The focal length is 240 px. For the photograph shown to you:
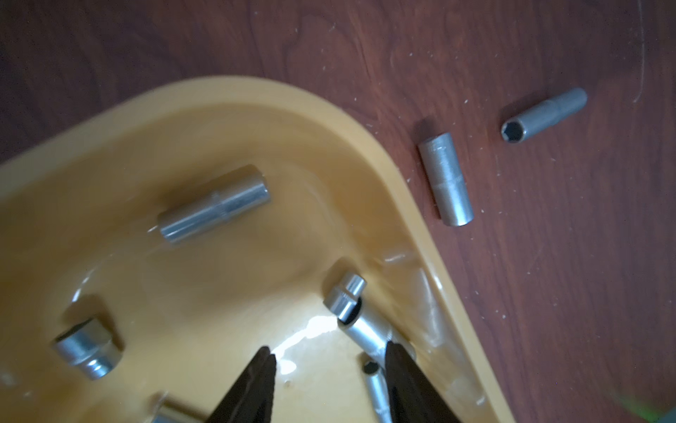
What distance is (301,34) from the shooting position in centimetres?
12.0

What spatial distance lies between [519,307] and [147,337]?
0.231m

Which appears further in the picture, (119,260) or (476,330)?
(476,330)

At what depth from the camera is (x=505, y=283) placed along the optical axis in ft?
0.536

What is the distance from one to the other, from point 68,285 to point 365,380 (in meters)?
0.155

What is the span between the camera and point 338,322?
132mm

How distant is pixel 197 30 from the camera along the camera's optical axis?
0.111 metres

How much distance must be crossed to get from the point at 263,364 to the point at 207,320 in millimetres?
63

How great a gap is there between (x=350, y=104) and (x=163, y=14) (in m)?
0.094

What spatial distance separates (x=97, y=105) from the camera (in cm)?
10.7

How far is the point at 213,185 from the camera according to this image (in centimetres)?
11.5

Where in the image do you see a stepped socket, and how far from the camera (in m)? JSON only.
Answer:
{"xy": [348, 294], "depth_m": 0.127}

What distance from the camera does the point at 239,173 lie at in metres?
0.117

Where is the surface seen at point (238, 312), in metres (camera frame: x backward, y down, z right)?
(-0.127, 0.048, -0.051)

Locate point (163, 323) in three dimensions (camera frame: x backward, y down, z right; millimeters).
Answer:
(-119, 50, -85)

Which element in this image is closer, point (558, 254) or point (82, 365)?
point (82, 365)

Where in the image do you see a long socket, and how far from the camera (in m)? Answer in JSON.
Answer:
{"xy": [365, 329], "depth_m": 0.127}

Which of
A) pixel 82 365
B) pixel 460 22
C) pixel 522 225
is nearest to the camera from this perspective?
pixel 82 365

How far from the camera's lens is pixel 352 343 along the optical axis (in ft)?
0.469
